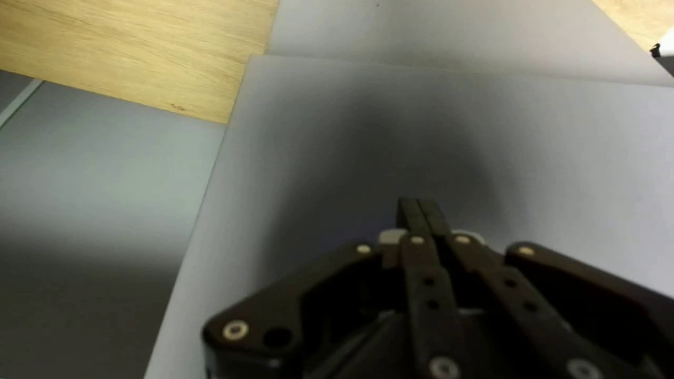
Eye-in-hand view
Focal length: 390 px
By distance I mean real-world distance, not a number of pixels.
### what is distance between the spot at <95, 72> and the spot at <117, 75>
Looks like 0.038 m.

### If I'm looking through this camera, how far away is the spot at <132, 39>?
It's 0.650 m away.

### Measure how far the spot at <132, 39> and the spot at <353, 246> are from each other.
Looks like 0.692 m.

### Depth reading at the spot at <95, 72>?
About 0.698 m from the camera.

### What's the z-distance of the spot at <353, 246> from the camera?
0.121 m.

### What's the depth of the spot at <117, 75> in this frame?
Approximately 0.702 m.

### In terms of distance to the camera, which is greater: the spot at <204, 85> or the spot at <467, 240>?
I'd go with the spot at <204, 85>.

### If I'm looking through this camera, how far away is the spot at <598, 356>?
About 0.072 m.

